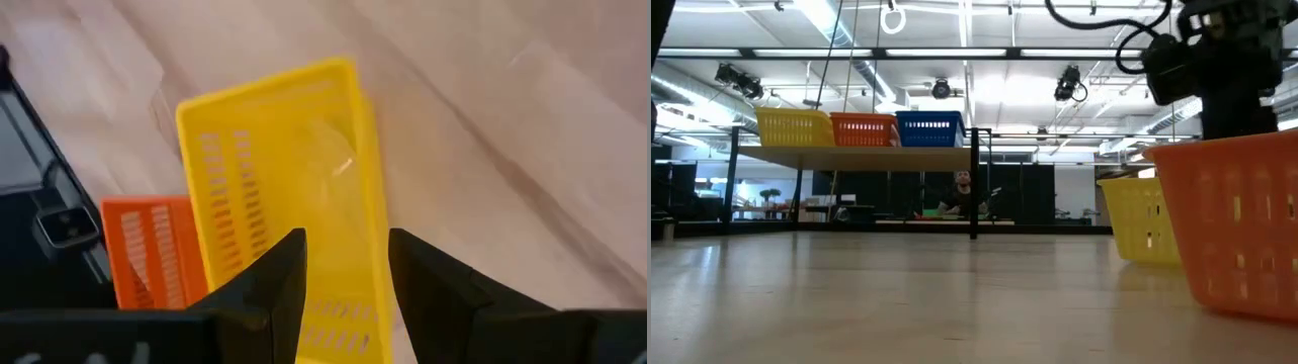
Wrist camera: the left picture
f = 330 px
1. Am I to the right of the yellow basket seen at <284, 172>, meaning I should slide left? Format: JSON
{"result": true}
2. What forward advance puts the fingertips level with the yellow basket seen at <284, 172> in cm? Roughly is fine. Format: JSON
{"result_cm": 12}
